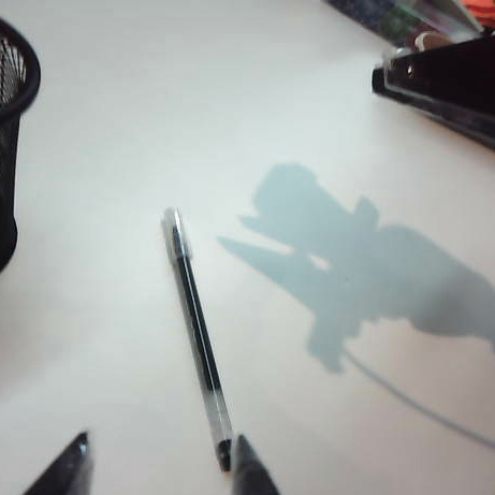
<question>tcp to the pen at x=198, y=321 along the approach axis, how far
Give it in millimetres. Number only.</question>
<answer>137</answer>
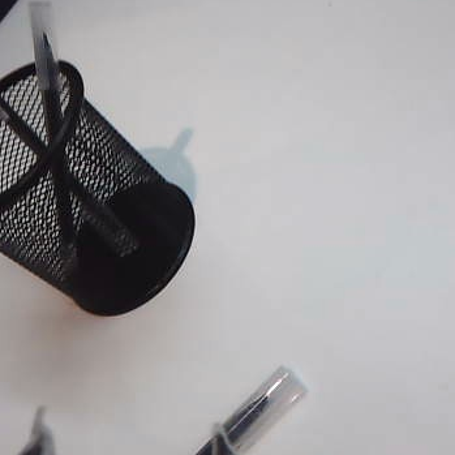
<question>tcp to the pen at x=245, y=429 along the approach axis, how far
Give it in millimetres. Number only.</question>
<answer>89</answer>
